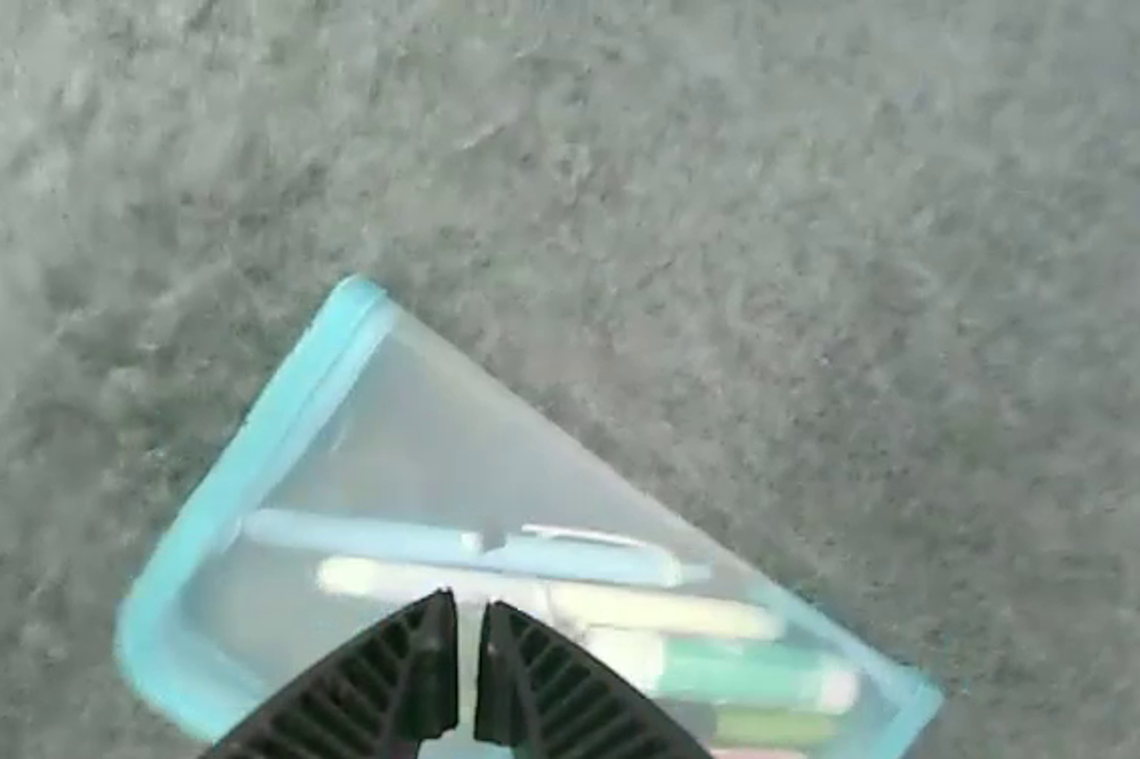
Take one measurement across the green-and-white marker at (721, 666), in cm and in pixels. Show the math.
Actual span ≈ 1.8 cm
Opposite edges: (718, 704), (724, 644)
Span in the image = √((724 − 718)² + (704 − 644)²) = 60 px
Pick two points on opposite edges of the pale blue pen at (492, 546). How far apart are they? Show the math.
Actual span ≈ 13.9 cm
Opposite edges: (242, 523), (699, 565)
Span in the image = √((699 − 242)² + (565 − 523)²) = 459 px
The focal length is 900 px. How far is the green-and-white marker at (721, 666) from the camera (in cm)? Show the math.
Depth = focal length × actual span / span in the image = 900 × 1.8 / 60 = 27.0 cm
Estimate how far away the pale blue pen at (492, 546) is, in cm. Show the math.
Depth = focal length × actual span / span in the image = 900 × 13.9 / 459 = 27.3 cm
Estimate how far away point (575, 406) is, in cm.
27.8
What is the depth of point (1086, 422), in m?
0.295
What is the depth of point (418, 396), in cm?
27.2
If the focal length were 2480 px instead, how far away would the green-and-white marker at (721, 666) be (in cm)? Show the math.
Depth = focal length × actual span / span in the image = 2480 × 1.8 / 60 = 74.4 cm
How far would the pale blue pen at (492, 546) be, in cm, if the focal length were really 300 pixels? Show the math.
Depth = focal length × actual span / span in the image = 300 × 13.9 / 459 = 9.1 cm
